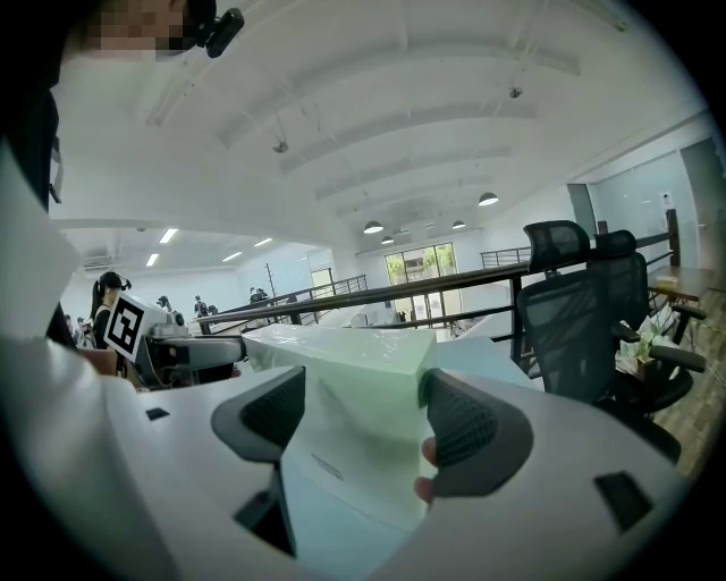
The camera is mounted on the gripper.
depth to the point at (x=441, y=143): 306 centimeters
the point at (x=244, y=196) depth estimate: 255 centimeters
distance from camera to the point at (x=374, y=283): 728 centimeters
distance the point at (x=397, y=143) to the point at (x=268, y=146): 265 centimeters
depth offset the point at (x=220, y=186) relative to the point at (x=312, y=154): -94 centimeters
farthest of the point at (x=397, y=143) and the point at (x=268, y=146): The point at (x=397, y=143)
